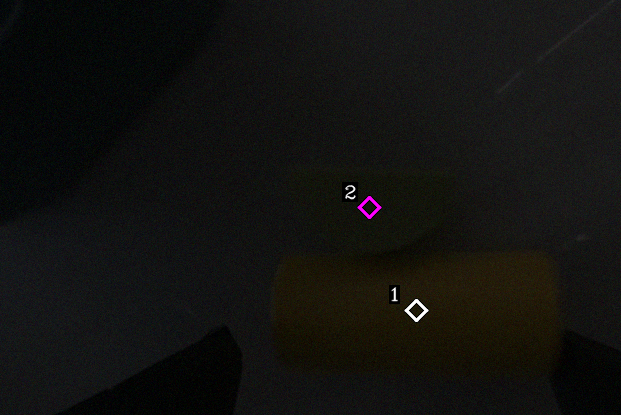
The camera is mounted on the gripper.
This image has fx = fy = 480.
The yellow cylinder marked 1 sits 11 mm from the gripper's fingertips.
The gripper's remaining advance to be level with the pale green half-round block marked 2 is 10 mm.
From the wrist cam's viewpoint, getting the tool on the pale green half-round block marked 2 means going up.
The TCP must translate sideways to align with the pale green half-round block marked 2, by 7 mm left.
